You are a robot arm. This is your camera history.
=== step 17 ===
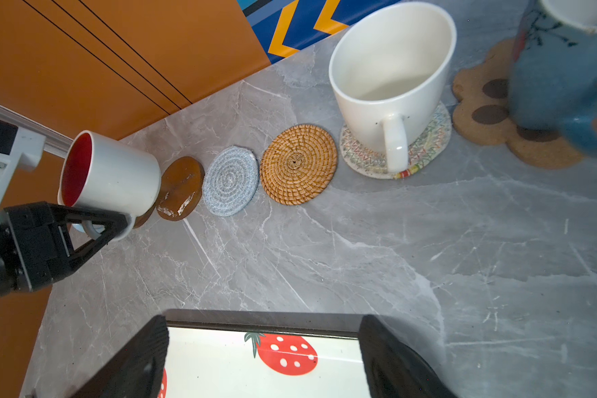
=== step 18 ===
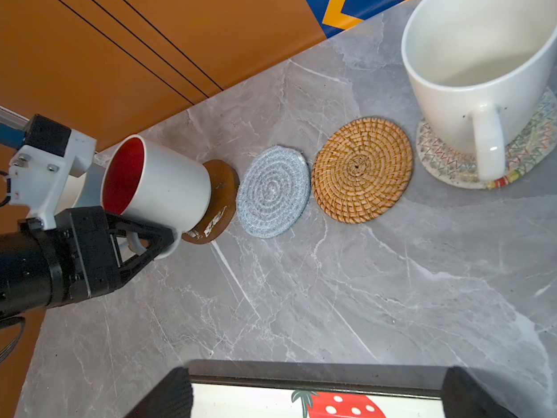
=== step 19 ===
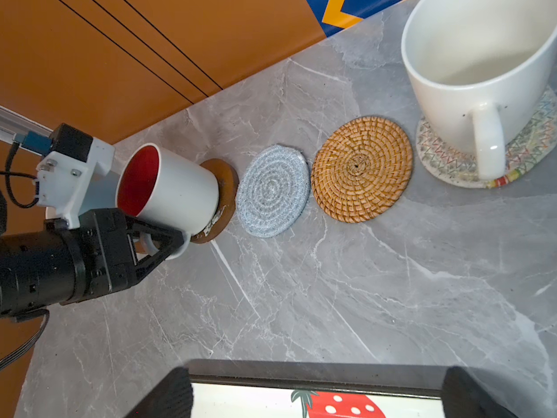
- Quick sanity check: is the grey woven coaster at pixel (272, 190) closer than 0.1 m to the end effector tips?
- No
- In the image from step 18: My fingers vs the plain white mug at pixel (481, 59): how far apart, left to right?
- 0.119 m to the right
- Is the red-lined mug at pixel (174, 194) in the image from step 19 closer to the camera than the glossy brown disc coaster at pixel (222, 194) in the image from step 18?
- Yes
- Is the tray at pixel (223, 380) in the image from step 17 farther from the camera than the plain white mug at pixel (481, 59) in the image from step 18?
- Yes
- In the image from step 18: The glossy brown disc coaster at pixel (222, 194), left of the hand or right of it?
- Left
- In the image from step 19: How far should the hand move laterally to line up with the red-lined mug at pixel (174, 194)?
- 0.153 m to the left
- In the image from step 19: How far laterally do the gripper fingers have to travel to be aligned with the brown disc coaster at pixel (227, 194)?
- 0.112 m to the left
